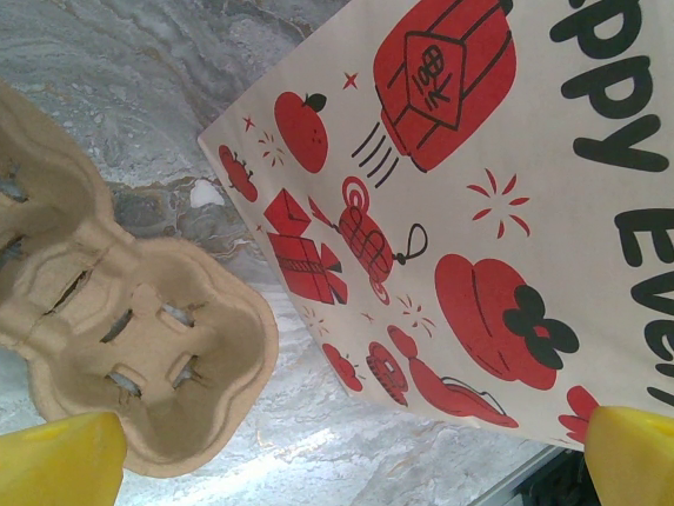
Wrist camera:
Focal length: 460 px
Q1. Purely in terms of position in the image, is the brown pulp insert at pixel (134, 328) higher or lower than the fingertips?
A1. higher

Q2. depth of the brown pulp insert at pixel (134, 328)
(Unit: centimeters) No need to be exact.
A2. approx. 26 cm

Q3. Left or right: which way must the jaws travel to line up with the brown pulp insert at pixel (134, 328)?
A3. left

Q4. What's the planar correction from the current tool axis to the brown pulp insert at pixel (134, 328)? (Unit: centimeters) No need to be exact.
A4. left by 12 cm and down by 7 cm

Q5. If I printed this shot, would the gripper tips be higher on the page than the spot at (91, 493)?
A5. yes

